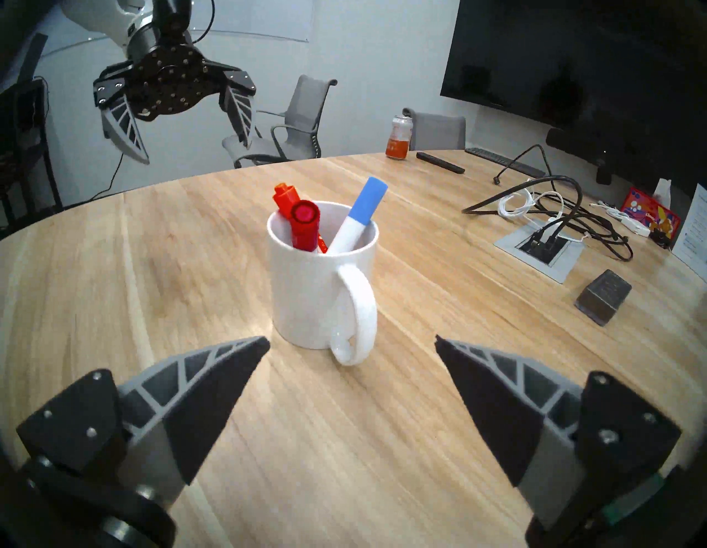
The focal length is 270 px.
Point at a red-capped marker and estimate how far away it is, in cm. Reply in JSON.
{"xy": [305, 212], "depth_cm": 16.3}
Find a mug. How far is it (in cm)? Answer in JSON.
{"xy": [322, 294], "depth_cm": 18.1}
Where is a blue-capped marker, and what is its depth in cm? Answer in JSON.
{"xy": [369, 198], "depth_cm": 20.1}
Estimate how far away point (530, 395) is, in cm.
6.9
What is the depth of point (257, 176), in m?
0.53
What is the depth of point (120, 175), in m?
1.65
